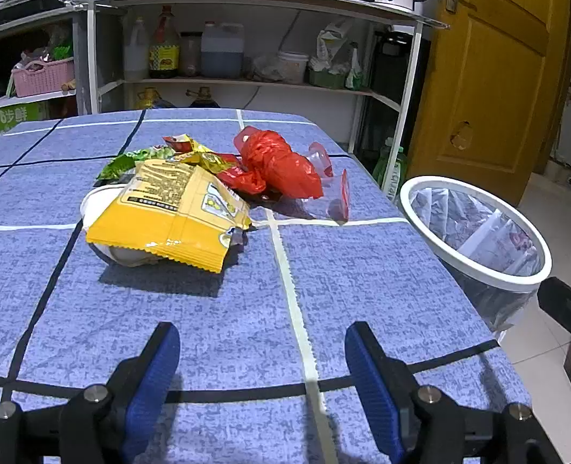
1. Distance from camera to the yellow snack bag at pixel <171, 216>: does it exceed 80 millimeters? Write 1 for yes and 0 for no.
1
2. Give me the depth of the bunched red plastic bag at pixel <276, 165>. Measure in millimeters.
About 276 millimeters from the camera.
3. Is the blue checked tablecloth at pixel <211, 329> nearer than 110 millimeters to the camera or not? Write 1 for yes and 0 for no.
0
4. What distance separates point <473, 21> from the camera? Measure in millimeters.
Around 896 millimeters.
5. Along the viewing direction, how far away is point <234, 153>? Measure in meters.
Roughly 0.405 meters.
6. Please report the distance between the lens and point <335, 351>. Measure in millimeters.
That's 178 millimeters.
